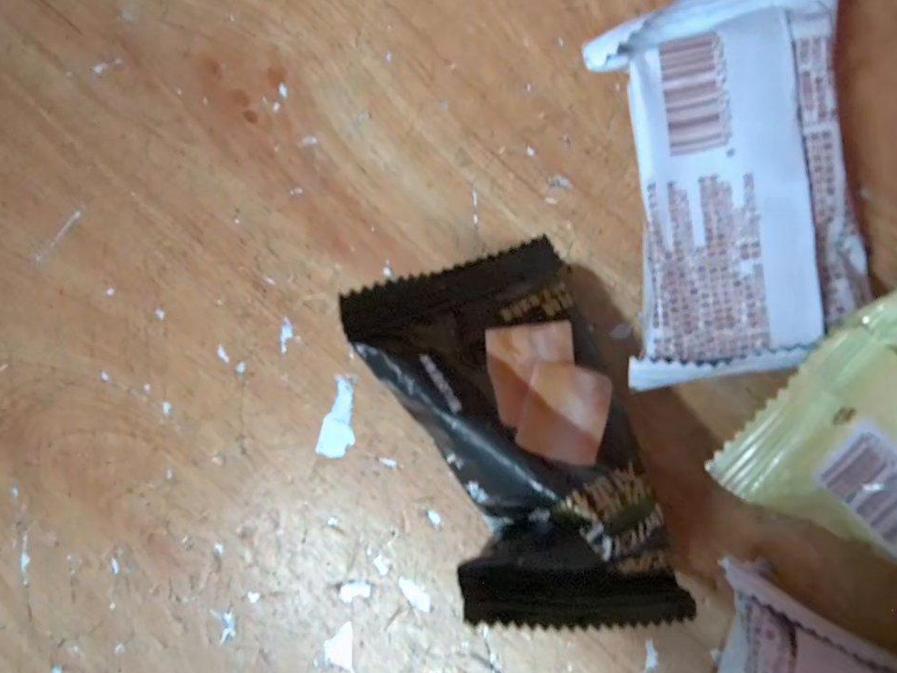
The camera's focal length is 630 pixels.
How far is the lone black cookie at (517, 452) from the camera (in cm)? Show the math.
Actual size ≈ 7.4 cm
Edge pixels: (443, 271), (589, 625)
Size in the image = √((589 - 443)² + (625 - 271)²) = 383 px
Distance = focal length · actual size / size in the image = 630 · 7.4 / 383 = 12.2 cm
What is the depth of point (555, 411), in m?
0.125
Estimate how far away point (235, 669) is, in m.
0.163
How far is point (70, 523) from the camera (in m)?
0.171
